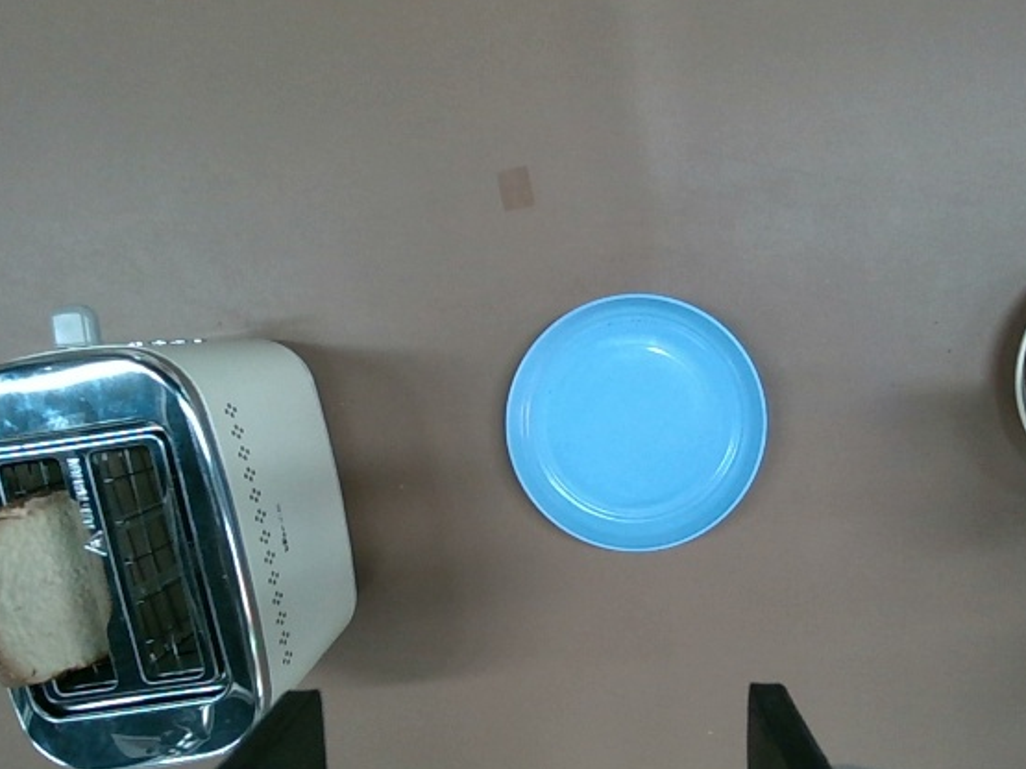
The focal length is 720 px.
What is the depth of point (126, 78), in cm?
53.4
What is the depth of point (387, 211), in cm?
54.6
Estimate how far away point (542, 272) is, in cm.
55.2
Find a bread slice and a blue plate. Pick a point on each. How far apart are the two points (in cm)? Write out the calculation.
Bread slice: at (48, 585), depth ≈ 39.2 cm
Blue plate: at (636, 405), depth ≈ 55.8 cm
Gap in the image plane ≈ 35.2 cm
Depth gap = 55.8 - 39.2 = 16.6 cm
Distance = √(gap in the image plane² + depth gap²) = √(35.2² + 16.6²) = 38.9 cm
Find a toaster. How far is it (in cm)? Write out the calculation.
Position in the image: (187, 446)
Edges: (151, 340), (194, 758)
Apparent size = √((194 - 151)² + (758 - 340)²) = 420 px
True size ≈ 24.9 cm
Depth = focal length × true size / apparent size = 720 × 24.9 / 420 = 42.7 cm
